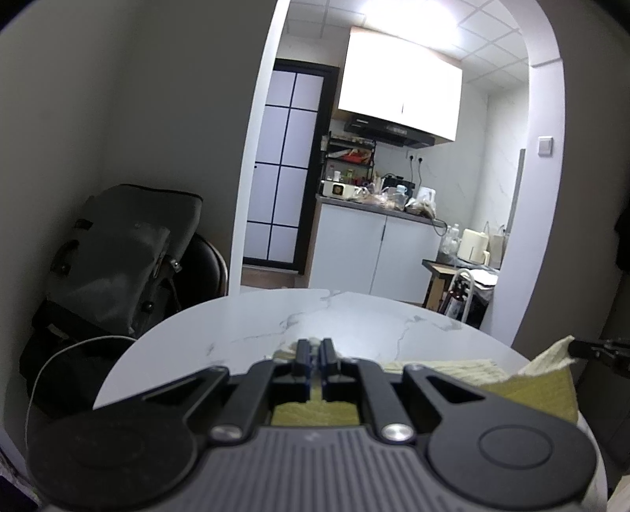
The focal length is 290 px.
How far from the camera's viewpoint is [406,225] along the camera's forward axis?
2.077m

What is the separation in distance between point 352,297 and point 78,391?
0.573 m

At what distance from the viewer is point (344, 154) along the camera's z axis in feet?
7.512

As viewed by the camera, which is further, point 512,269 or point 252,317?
point 512,269

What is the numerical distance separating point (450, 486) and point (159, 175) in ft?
3.003

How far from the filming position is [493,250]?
202.5 centimetres

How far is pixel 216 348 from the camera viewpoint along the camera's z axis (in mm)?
308

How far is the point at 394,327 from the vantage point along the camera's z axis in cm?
43.6

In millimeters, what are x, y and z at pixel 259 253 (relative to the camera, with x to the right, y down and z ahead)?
(-489, -226, 2682)

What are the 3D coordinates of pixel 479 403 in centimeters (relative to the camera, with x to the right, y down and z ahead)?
(4.5, 3.3, 6.3)

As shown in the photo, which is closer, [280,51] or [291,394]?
[291,394]

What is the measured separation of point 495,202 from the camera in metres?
2.219

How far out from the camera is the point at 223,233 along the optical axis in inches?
32.26

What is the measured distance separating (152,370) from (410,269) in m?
2.171

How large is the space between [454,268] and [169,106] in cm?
173.0

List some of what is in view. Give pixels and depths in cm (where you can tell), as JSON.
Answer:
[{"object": "towel", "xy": [532, 390]}, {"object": "chair", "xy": [204, 272], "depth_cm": 71.0}]

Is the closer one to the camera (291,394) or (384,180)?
(291,394)

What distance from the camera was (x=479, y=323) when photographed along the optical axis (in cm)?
130.0
